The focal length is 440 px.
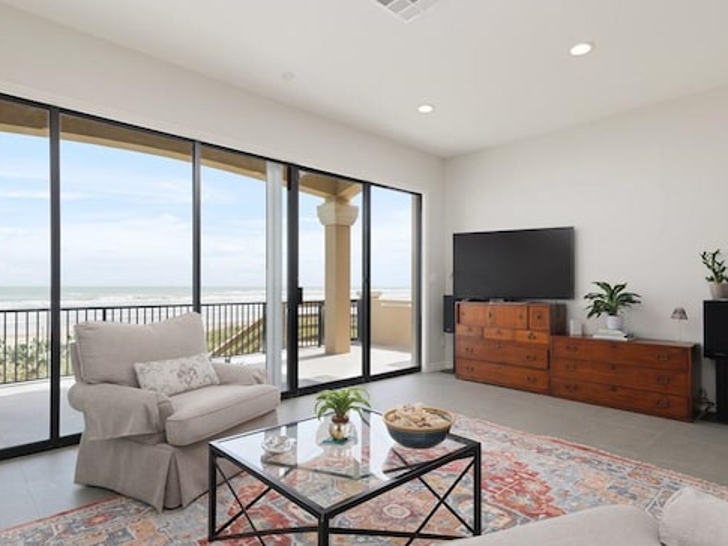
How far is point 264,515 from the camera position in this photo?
212cm

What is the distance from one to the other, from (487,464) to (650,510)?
2.85 feet

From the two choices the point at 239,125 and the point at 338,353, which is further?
the point at 338,353

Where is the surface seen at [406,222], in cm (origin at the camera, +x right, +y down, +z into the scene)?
(55, -63, 564)

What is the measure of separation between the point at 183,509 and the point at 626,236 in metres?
4.19

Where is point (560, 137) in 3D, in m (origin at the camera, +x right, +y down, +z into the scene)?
(2.11, -1.45, 4.65)

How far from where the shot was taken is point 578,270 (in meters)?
4.48

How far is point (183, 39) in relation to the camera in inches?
125

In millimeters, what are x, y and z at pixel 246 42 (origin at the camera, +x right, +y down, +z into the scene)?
(-798, -1591, 3181)

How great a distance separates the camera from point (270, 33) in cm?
305

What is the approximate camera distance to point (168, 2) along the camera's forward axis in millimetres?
2765

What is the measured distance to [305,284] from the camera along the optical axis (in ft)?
14.7

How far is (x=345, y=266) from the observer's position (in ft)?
16.3

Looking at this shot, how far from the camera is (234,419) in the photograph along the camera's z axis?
96.7 inches

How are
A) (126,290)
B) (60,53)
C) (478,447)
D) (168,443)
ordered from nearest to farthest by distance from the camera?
1. (478,447)
2. (168,443)
3. (60,53)
4. (126,290)

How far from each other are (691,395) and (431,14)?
346cm

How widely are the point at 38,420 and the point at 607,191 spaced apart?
202 inches

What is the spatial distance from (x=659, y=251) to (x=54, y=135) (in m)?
4.89

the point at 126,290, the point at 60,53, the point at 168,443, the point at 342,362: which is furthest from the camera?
the point at 342,362

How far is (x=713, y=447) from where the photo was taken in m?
2.83

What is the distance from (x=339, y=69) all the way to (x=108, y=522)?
323 cm

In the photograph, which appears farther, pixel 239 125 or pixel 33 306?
pixel 239 125
